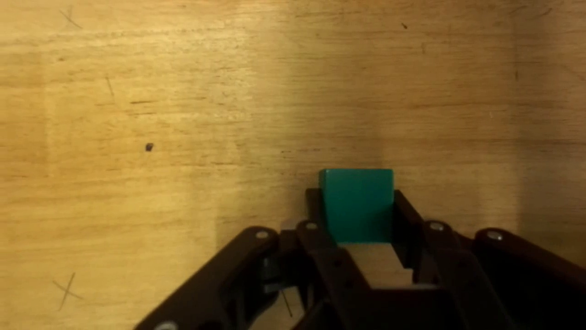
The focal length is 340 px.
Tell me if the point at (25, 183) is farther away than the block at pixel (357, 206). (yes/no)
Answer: Yes
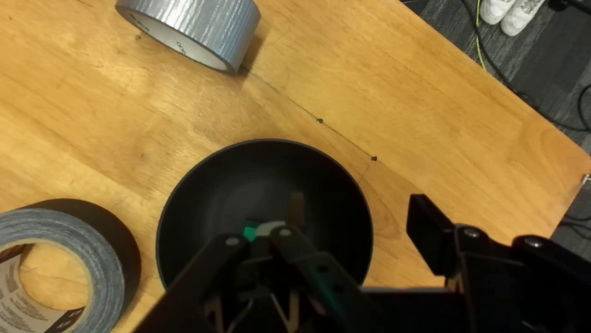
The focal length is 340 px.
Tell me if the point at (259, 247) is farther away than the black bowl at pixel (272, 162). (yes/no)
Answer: No
